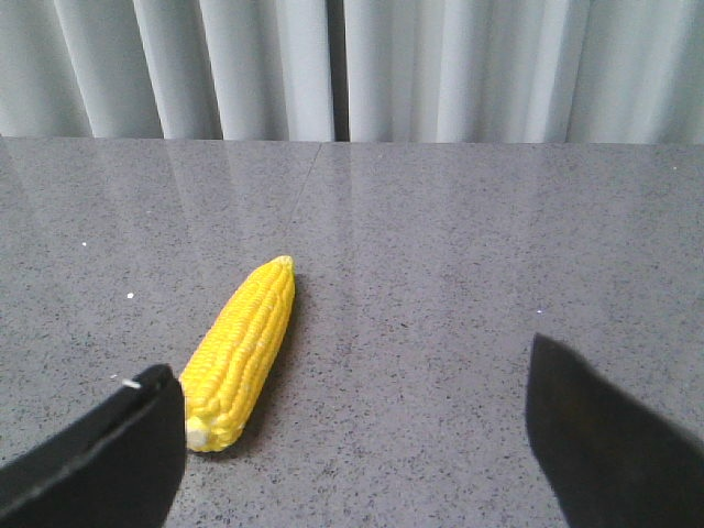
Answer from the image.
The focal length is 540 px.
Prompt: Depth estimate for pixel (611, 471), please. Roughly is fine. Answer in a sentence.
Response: The camera is separated from pixel (611, 471) by 0.09 meters.

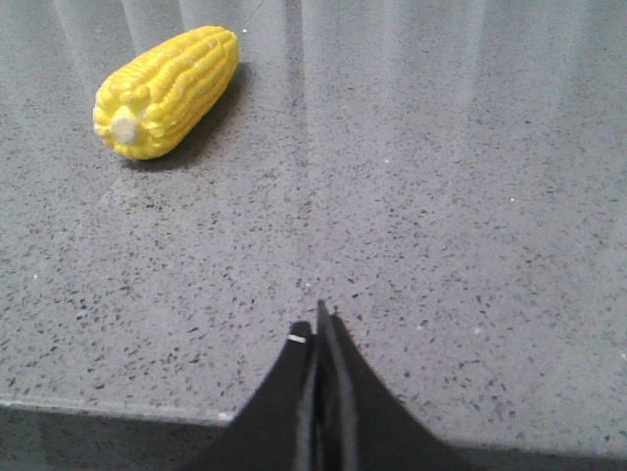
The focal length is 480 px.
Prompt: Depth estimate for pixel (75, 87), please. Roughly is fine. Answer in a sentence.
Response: The camera is separated from pixel (75, 87) by 0.38 meters.

